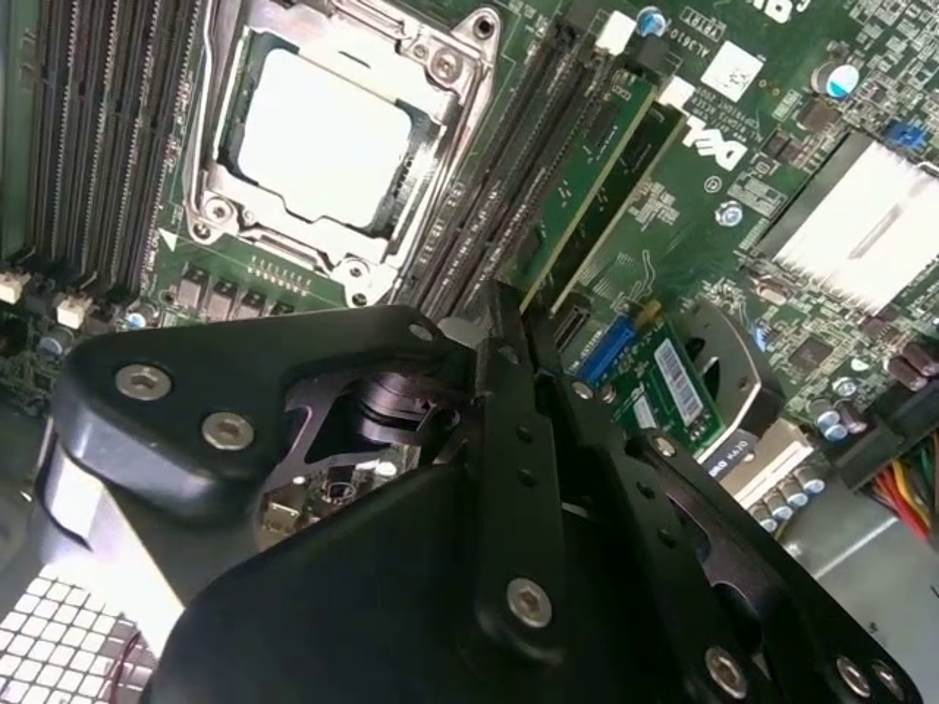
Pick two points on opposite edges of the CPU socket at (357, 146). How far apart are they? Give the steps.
Real size ≈ 7.7 cm
Endpoints: (197, 120), (458, 163)
Size in the image = √((458 - 197)² + (163 - 120)²) = 265 px
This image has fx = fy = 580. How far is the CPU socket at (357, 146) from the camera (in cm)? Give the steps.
Distance from the camera = focal length × real size / size in the image = 580 × 7.7 / 265 = 16.9 cm
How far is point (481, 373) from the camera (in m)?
0.123
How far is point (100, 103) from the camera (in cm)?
16.8
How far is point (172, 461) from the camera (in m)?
0.068
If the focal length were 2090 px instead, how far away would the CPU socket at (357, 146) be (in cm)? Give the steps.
Distance from the camera = focal length × real size / size in the image = 2090 × 7.7 / 265 = 60.7 cm
